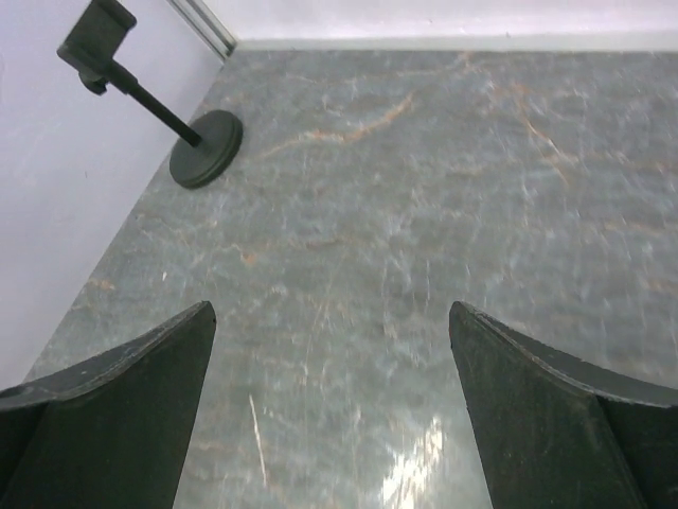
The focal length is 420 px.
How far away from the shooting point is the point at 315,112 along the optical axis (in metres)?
0.46

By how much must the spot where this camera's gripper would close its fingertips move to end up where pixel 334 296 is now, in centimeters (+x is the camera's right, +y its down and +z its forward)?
(0.0, 1.3, 19.8)

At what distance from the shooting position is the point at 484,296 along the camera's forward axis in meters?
0.28

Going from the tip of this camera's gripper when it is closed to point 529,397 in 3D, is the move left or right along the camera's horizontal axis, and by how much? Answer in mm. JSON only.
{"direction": "right", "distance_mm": 44}

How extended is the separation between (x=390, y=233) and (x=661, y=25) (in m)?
0.25

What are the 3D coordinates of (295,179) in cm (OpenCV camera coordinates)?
(-4.3, -7.8, 43.0)

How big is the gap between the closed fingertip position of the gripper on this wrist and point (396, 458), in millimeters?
171

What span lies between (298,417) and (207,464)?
95 millimetres

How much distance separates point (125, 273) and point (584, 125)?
1.665 feet

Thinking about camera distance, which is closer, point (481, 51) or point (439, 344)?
point (439, 344)

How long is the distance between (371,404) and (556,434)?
227 mm

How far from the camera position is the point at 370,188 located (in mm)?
375

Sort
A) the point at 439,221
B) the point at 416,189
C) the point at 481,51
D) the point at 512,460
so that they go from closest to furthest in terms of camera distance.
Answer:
the point at 512,460, the point at 439,221, the point at 416,189, the point at 481,51

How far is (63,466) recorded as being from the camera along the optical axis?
0.07m

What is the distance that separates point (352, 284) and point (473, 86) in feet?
0.67

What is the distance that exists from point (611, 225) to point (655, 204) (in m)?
0.03

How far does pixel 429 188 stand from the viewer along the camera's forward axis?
13.51 inches

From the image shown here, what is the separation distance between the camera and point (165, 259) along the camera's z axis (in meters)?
0.48

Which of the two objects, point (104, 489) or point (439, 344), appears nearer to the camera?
point (104, 489)

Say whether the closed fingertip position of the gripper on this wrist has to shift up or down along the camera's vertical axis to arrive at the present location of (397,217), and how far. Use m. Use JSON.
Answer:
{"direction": "up", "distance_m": 0.052}

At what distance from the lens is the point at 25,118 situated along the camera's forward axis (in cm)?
51.5

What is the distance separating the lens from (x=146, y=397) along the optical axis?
97mm

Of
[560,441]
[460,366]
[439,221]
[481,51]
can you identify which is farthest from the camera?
[481,51]

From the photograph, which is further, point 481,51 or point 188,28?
point 188,28

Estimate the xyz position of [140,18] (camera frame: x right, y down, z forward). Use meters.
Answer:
(-0.276, -0.332, 0.575)

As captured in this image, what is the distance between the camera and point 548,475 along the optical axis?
0.270 ft

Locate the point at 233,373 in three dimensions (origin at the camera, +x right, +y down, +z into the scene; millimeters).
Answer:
(-92, 105, 366)
